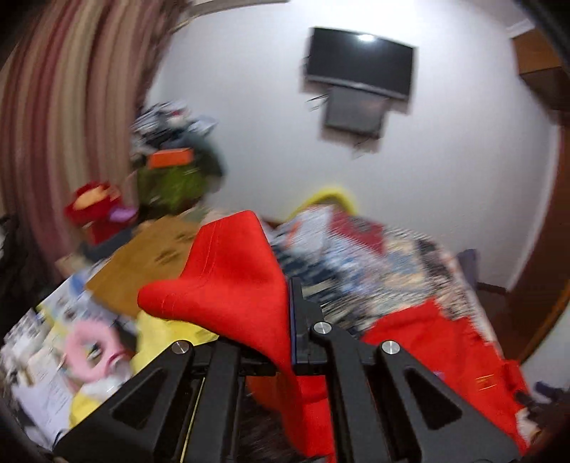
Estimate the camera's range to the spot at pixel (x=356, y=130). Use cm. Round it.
Around 123 centimeters.
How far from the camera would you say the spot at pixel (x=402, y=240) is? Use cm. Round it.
Roughly 79 centimeters.
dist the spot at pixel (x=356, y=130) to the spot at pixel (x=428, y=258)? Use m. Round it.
It comes to 0.91 meters.
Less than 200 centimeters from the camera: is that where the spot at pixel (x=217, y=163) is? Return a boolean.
true
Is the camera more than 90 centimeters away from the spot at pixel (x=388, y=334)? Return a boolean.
false
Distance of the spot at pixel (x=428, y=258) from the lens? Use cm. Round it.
69 centimeters.
